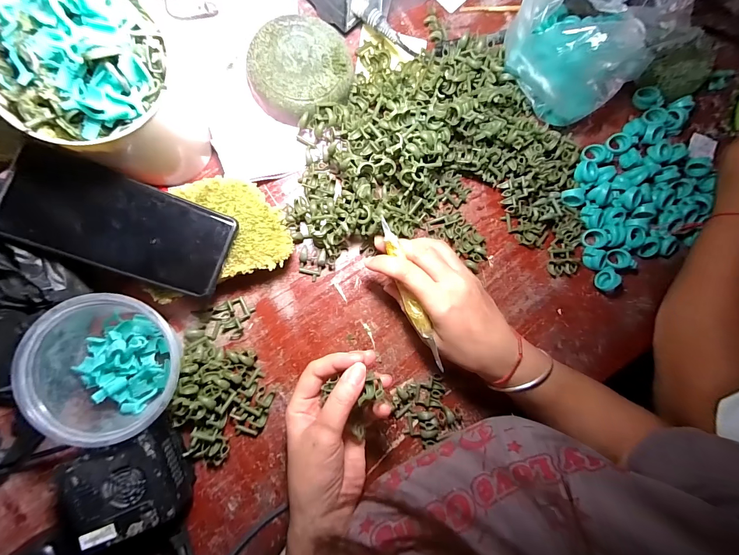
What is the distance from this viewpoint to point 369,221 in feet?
1.045

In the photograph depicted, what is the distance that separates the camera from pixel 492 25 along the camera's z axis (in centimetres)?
39.8

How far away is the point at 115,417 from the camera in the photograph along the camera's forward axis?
27.9 cm

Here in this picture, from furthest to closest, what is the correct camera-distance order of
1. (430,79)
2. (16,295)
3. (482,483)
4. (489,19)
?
(489,19) > (430,79) > (16,295) > (482,483)

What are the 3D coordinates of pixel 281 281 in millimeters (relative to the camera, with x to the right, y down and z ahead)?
(-91, 4, 342)

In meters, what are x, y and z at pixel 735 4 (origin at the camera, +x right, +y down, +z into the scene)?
(0.504, -0.377, 0.453)

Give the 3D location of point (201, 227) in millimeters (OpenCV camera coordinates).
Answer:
(-144, -43, 281)

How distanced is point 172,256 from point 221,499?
0.774ft

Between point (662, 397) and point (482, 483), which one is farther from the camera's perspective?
point (662, 397)

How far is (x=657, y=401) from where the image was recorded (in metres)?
0.372

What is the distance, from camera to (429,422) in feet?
1.108

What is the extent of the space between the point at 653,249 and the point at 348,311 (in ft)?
1.214

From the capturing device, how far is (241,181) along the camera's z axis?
0.316 metres

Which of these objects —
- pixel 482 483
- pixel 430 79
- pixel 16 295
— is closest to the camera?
pixel 482 483

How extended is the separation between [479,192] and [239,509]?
1.362 ft

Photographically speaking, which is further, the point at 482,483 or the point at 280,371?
the point at 280,371

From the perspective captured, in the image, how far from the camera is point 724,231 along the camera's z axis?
331mm

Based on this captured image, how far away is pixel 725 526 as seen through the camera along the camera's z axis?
16.8 cm

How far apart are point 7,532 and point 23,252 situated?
9.96 inches

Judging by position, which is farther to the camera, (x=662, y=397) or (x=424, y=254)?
(x=662, y=397)

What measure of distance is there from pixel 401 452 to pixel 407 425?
28 mm

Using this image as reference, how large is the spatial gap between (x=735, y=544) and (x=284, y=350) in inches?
12.81

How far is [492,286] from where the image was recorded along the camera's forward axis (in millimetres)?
370
